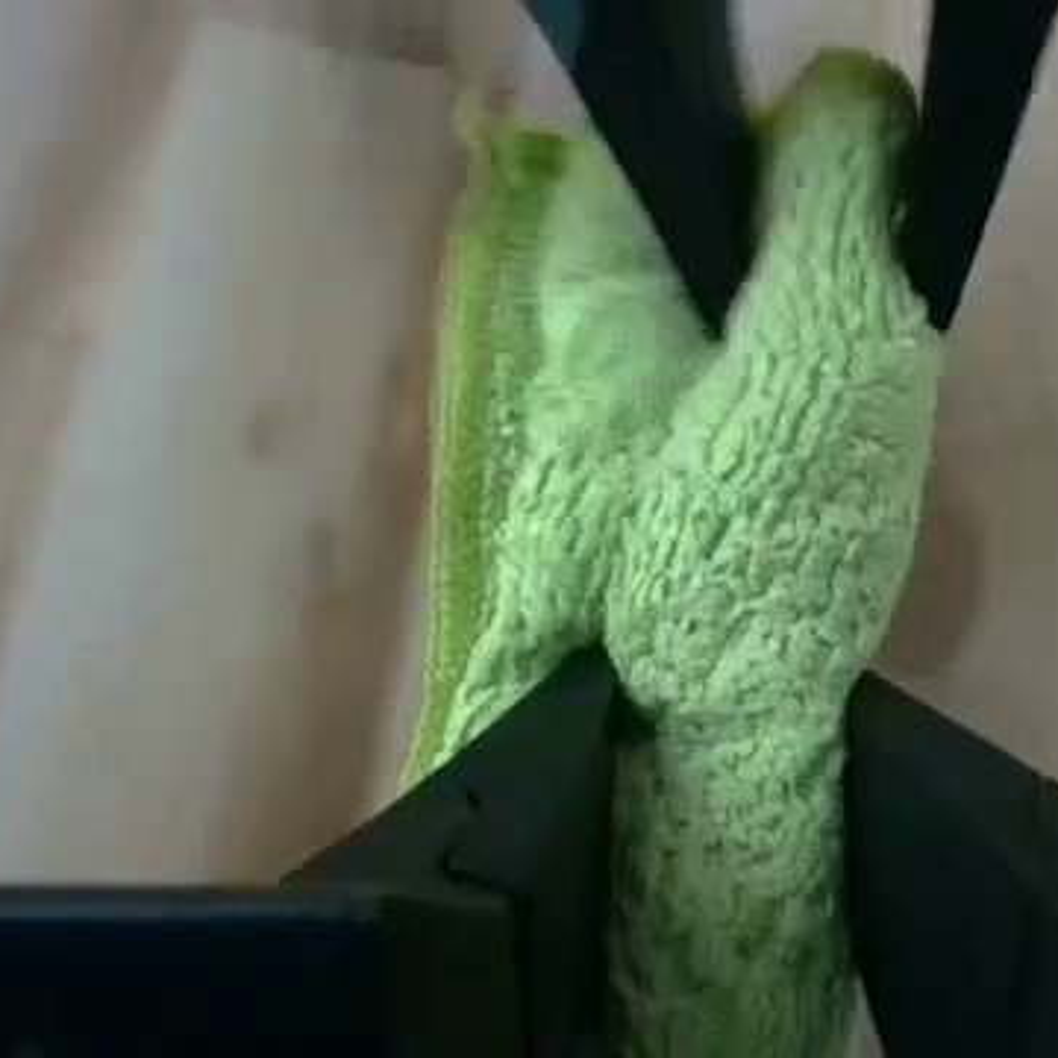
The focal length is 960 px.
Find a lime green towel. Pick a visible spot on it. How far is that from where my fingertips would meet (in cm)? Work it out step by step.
Where the fingertips would meet: pixel (728, 703), depth: about 11.0 cm
Lime green towel: pixel (680, 474), depth: about 9.0 cm
Ahead = object depth - fingertip depth = 9.0 - 11.0 = -2.0 cm
Right of the fingertips: about -0.6 cm
Down from the fingertips: about -2.5 cm
Total distance = sqrt(ahead^2 + right^2 + down^2) = sqrt((-2.0)^2 + (-0.6)^2 + (-2.5)^2) = 3.3 cm
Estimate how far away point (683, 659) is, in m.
0.086
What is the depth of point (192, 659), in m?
0.095
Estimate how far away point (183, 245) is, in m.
0.102
